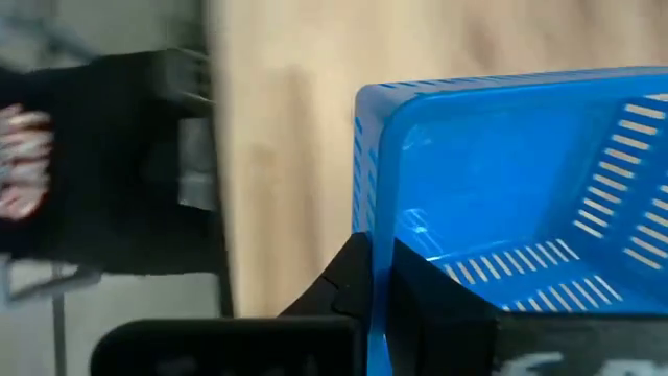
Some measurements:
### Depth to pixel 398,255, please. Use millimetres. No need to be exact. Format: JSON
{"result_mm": 86}

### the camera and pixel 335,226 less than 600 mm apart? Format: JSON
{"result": true}

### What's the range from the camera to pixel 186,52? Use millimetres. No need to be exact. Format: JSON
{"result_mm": 315}

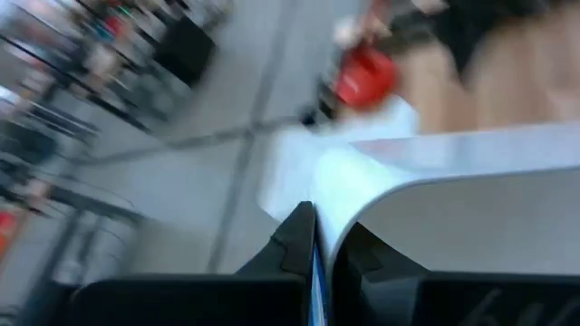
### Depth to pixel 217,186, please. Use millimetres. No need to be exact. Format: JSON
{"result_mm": 2315}

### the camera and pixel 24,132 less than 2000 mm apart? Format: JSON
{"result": false}

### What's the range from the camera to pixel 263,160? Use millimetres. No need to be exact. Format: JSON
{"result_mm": 2121}

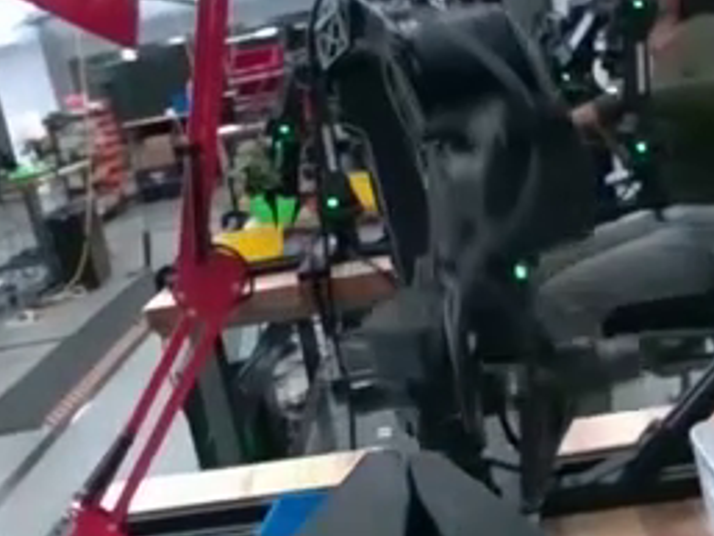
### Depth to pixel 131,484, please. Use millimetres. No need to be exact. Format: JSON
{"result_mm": 691}

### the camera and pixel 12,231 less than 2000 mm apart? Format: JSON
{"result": false}

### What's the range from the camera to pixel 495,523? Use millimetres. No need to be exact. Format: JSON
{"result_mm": 81}

